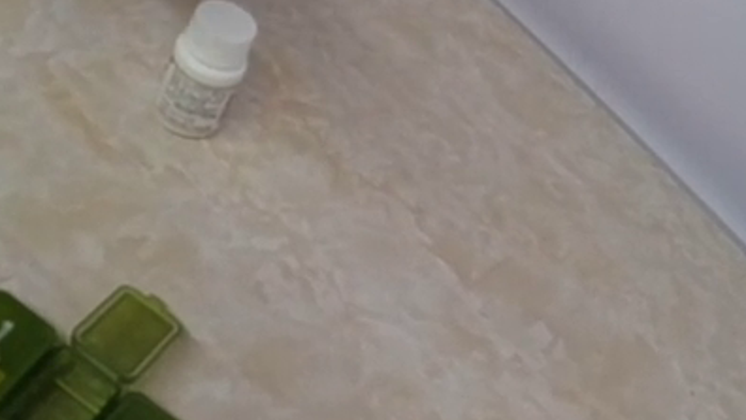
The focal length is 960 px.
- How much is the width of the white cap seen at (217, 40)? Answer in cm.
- around 2.9 cm
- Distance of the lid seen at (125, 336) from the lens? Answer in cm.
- around 34.2 cm
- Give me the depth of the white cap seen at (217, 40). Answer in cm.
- around 39.6 cm
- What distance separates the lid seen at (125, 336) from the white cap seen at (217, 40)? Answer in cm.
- around 13.6 cm
